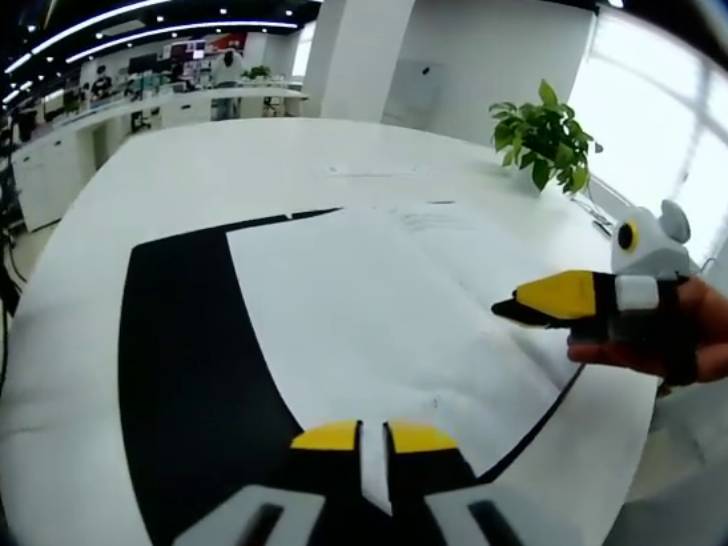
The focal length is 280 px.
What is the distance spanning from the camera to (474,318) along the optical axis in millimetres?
226

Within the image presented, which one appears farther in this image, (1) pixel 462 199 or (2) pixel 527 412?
(1) pixel 462 199

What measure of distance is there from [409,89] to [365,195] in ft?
10.956

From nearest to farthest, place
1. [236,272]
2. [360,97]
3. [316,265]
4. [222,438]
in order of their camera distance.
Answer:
[222,438] → [236,272] → [316,265] → [360,97]

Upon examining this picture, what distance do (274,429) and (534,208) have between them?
0.720 meters

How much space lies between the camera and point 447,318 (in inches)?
8.73

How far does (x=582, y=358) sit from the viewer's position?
0.497 feet

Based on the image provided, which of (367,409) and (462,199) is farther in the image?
(462,199)

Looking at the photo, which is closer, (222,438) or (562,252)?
(222,438)

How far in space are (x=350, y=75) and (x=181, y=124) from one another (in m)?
1.650

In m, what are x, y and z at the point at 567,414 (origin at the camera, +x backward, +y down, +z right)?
(-0.166, 0.116, 0.171)

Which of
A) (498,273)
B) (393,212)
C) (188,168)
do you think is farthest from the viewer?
(188,168)

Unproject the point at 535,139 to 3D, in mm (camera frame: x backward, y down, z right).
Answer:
(-667, -419, 515)

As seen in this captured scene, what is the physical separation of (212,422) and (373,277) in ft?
0.571

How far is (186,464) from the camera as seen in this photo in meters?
0.102

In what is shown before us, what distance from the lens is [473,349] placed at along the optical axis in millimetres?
199

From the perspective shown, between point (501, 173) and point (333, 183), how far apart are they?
69.4 centimetres

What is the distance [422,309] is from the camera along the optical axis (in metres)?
0.226

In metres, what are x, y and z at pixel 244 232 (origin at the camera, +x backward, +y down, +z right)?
(-0.272, -0.044, -0.125)

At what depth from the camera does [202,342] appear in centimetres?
16.6

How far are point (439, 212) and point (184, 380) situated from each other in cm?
36.6

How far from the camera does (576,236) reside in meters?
0.556

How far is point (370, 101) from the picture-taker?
103.27 inches
